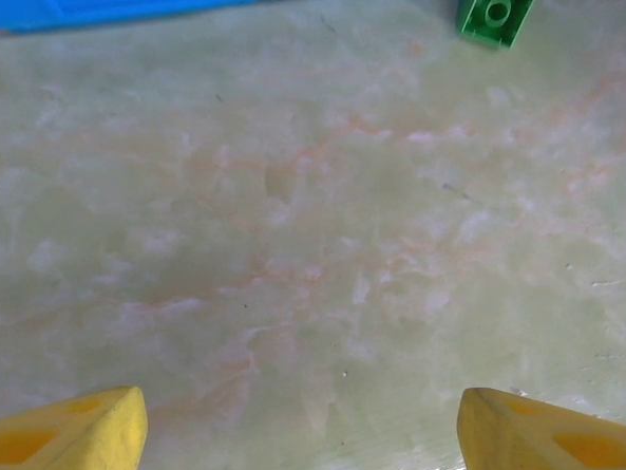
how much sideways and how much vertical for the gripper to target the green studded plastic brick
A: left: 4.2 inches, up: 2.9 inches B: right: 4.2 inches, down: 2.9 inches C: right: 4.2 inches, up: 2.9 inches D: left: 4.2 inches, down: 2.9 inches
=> C
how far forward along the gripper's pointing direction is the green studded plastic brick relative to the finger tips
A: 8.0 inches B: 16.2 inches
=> A
